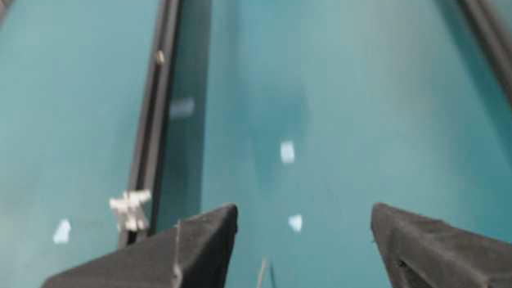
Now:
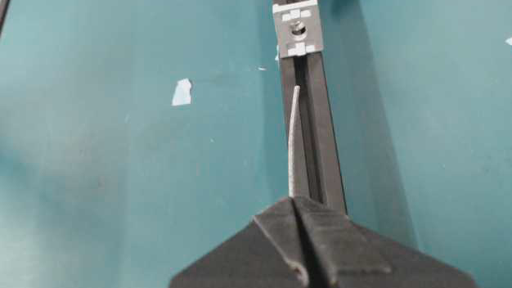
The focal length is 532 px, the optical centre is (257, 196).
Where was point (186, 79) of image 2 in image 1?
[67, 220]
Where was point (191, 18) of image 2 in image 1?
[82, 172]
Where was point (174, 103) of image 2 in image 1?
[55, 240]
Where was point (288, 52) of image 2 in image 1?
[126, 227]
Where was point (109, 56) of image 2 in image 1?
[16, 195]
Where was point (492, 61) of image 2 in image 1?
[274, 238]
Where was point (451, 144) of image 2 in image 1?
out of view
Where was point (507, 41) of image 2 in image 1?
[288, 223]
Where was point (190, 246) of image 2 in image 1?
out of view
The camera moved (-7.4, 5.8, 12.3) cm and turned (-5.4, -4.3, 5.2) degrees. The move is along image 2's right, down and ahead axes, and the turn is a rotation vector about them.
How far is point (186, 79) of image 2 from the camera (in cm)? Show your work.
In image 1: (67, 220)
Lens distortion: small
Corrected for the turn = (67, 220) rotated by (5.4, 4.3, -5.2) degrees = (112, 185)
Shift in y = 185 - 79 = 106 px
Pixels from centre = 185 - 196 = -11 px
Depth = (focal length × move down - pixels from centre × move ahead) / shift = (532 × 5.8 - (-11) × 12.3) / 106 = (3085.6 - (-135.3)) / 106 = 3220.9 / 106 = 30.4 cm
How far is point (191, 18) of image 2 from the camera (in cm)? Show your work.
In image 1: (82, 172)
Lens distortion: small
Corrected for the turn = (82, 172) rotated by (5.4, 4.3, -5.2) degrees = (120, 137)
Shift in y = 137 - 18 = 119 px
Pixels from centre = 137 - 196 = -59 px
Depth = (focal length × move down - pixels from centre × move ahead) / shift = (532 × 5.8 - (-59) × 12.3) / 119 = (3085.6 - (-725.7)) / 119 = 3811.3 / 119 = 32.0 cm
